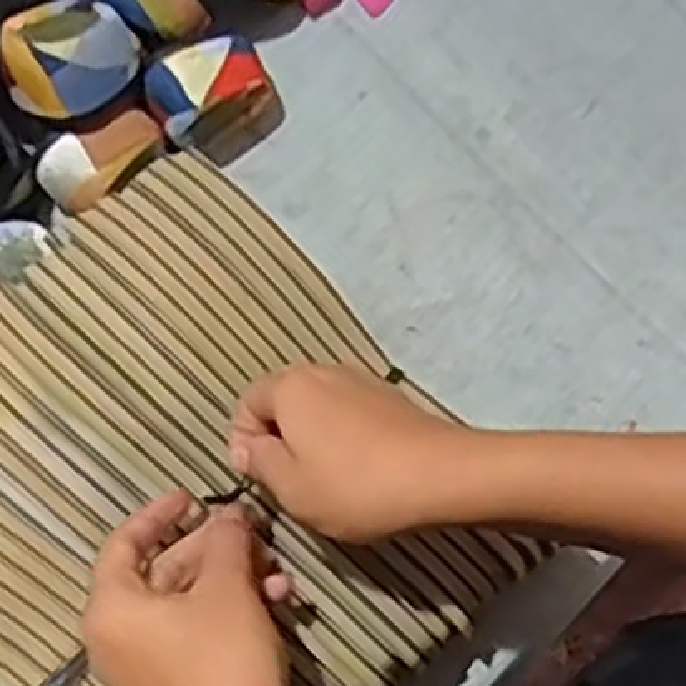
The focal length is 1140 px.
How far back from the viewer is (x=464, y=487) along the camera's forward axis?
396 millimetres

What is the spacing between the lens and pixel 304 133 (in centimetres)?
62.6

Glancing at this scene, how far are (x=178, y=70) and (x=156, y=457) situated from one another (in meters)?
0.213

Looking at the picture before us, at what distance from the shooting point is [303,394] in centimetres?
43.5

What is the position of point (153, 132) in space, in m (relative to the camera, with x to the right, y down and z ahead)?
(-0.092, -0.103, 0.600)

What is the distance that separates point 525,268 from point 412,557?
184mm

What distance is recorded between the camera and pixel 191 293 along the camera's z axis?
0.503m

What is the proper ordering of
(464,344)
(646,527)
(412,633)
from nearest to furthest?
(646,527) < (412,633) < (464,344)

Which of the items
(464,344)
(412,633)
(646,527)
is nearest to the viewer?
(646,527)

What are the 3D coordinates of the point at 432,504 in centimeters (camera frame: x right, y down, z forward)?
(3.1, 5.7, 39.8)

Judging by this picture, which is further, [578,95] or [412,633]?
[578,95]

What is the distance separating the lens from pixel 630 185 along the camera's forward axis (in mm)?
604

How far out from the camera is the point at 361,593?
1.558 ft

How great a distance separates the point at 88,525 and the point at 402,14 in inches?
13.14

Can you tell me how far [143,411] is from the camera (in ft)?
1.623

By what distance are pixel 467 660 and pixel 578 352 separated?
0.166 metres

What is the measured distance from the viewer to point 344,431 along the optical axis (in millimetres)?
419

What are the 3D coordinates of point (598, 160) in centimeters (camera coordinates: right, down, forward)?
(13.6, -9.6, 61.0)

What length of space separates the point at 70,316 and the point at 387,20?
0.845 feet

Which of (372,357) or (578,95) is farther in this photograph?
(578,95)

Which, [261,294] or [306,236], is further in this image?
[306,236]

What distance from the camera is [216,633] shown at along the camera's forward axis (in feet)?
1.304

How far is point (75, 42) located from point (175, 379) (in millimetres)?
171
